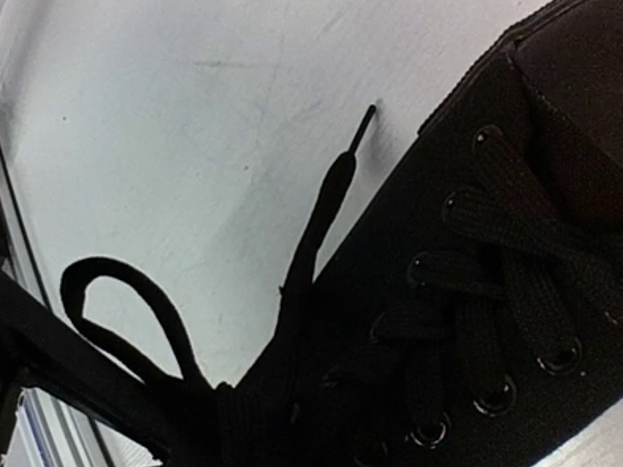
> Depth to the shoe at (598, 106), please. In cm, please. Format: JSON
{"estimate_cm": 10.2}
